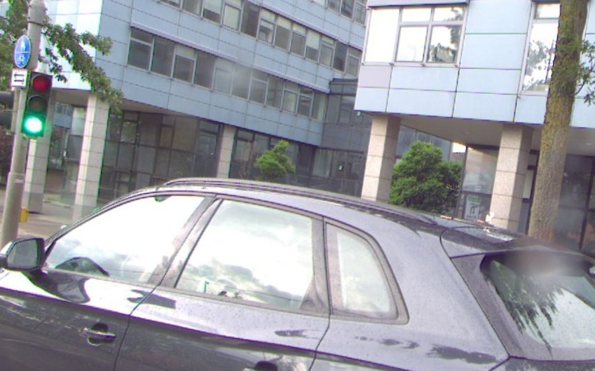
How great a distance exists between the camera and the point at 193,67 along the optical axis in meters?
43.6

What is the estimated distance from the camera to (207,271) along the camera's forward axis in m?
3.24

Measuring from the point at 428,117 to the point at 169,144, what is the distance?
2568cm

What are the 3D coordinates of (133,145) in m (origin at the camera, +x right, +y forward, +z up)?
(-9.27, 43.47, 2.13)

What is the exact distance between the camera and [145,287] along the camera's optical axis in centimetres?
325

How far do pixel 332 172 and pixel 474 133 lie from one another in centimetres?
2160

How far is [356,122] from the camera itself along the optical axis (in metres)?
48.3

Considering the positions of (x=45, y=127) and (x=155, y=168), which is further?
(x=155, y=168)

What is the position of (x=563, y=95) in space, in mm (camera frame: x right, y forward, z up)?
(2367, 5965, 795)

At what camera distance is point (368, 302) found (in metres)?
2.56

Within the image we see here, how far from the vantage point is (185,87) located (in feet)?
125

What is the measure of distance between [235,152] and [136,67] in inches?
301

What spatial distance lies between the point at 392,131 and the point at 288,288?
64.8 ft

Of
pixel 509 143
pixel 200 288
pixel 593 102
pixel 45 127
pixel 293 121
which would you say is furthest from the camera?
pixel 293 121

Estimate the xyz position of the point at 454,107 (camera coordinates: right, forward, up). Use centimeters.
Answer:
(468, 2049, 228)

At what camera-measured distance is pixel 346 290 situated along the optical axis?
2640 millimetres

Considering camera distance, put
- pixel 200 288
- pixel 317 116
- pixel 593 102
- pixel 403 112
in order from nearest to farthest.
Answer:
pixel 200 288 → pixel 593 102 → pixel 403 112 → pixel 317 116

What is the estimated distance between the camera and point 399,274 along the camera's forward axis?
2400 millimetres

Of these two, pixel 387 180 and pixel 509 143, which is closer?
pixel 509 143

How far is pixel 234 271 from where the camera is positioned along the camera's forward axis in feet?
11.3

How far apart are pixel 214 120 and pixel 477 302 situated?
37942mm

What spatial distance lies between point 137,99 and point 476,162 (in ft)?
57.8

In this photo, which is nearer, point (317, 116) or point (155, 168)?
point (155, 168)
